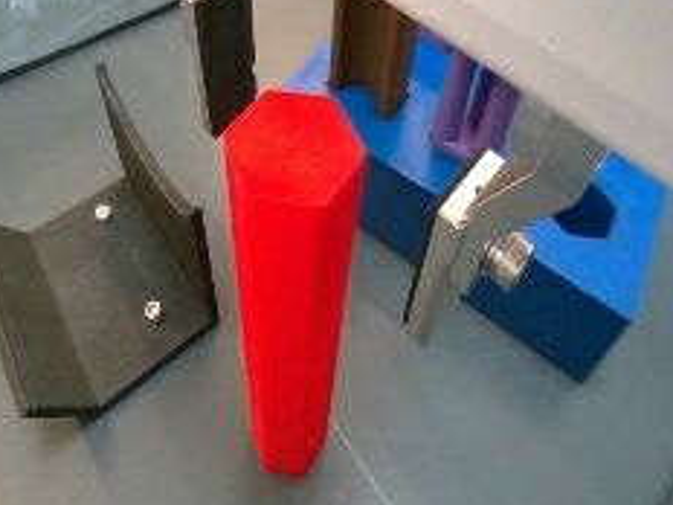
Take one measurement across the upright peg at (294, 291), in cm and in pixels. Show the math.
Real size ≈ 15.2 cm
Endpoints: (294, 91), (294, 477)
Size in pixels = 477 - 91 = 386 px
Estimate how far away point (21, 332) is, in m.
0.240
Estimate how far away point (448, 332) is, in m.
0.279
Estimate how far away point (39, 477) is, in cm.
23.5
